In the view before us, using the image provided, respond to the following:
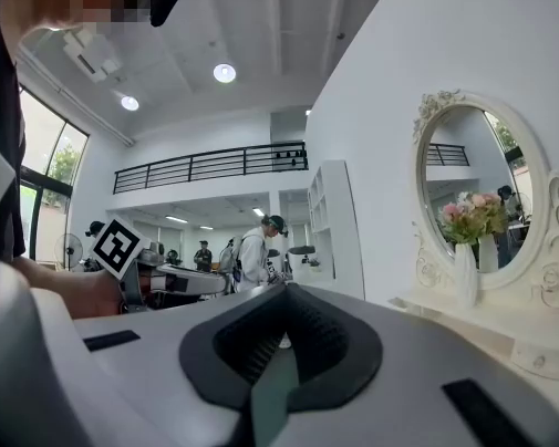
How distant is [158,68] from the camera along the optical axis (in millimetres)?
2817

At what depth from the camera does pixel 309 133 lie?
10.191 ft

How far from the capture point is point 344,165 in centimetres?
148.2

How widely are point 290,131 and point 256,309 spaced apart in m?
5.12

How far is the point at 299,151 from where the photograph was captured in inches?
151.10

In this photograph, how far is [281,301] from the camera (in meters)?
0.10

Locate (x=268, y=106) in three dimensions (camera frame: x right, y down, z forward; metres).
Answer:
(-0.335, -3.183, 3.916)

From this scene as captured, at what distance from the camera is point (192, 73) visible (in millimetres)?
3294

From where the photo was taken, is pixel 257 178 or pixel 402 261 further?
pixel 257 178

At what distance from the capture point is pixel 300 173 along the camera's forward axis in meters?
3.63

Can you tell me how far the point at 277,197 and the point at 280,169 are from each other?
74.5 centimetres

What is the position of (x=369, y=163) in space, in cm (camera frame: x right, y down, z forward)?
(62.9, -41.2, 102.6)

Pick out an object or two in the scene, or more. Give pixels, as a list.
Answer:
- vase [467,273]

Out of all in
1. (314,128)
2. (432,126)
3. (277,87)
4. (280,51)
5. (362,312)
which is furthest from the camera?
(277,87)

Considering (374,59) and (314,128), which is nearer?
(374,59)

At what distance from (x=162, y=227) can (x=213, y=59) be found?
597.5 centimetres

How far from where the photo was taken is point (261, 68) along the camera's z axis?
3585 millimetres

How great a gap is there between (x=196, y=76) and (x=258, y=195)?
155.70 inches
